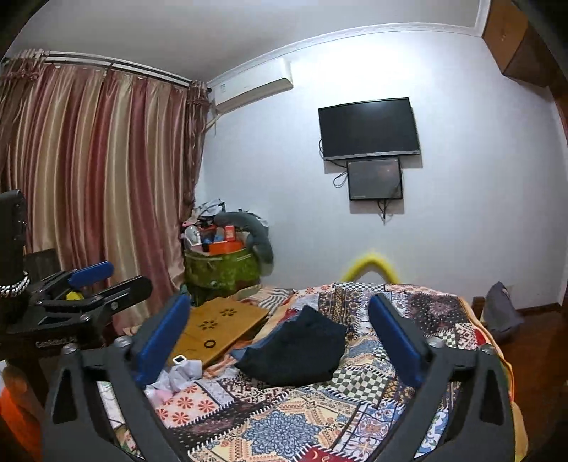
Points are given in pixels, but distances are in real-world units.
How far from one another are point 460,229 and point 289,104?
67.60 inches

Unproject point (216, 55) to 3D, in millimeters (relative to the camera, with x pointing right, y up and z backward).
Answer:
(-612, 1820, -1596)

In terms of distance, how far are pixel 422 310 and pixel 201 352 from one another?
2.663ft

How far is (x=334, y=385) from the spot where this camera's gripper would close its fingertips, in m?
0.440

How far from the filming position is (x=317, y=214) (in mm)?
1722

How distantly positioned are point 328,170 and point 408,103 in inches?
33.09

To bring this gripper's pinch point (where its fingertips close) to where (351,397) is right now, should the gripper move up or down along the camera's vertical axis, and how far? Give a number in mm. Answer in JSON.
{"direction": "down", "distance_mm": 312}

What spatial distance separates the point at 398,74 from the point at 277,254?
74.26 inches

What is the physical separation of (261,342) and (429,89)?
6.306 ft

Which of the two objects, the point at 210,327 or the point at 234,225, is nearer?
the point at 210,327

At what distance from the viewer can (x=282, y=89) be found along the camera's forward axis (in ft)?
5.528

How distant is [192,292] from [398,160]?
208.2cm

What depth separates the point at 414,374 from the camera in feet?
0.214

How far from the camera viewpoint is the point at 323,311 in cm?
82.9

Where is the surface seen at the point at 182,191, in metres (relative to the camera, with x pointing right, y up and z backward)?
(-0.938, 0.445, -2.007)

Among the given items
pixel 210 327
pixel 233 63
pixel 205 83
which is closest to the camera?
pixel 210 327

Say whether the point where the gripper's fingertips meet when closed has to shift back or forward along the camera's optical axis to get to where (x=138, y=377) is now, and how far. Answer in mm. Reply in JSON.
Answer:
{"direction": "back", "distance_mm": 67}

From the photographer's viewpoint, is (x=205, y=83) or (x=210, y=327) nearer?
(x=210, y=327)

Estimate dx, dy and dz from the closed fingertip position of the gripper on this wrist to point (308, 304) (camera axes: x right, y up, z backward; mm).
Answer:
(127, -243, -744)

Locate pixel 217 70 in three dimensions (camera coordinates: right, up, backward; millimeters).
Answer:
(-660, 1840, -1873)

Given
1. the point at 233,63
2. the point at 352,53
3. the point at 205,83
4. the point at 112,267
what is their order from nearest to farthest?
the point at 112,267
the point at 352,53
the point at 233,63
the point at 205,83

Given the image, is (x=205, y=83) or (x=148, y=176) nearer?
(x=148, y=176)

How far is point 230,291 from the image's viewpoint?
1683 millimetres

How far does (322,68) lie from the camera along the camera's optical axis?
146.0cm

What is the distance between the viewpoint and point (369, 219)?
1.522 m

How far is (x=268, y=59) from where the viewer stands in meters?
1.676

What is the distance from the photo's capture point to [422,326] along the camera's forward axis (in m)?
0.592
